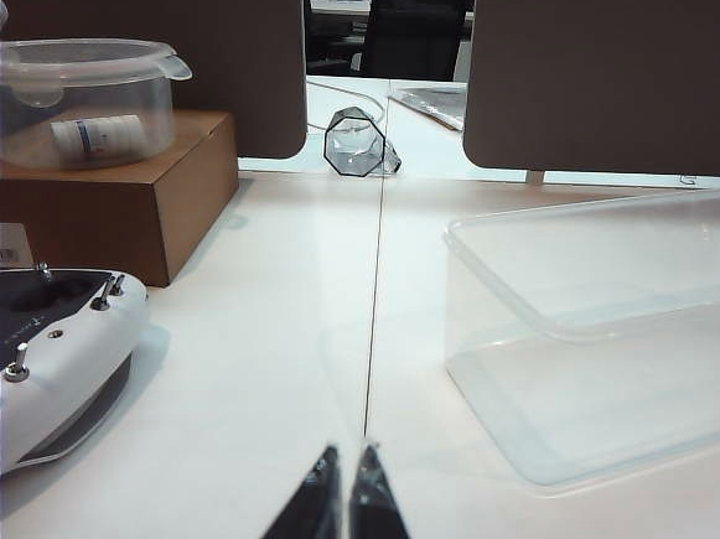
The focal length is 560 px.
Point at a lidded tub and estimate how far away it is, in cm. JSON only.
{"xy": [88, 98], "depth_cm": 44.7}
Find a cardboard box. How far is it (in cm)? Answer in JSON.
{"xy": [119, 205], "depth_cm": 46.4}
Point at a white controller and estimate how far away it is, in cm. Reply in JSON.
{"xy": [57, 361], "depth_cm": 29.1}
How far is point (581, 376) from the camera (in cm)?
38.5
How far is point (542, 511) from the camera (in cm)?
29.4
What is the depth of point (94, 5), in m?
0.656
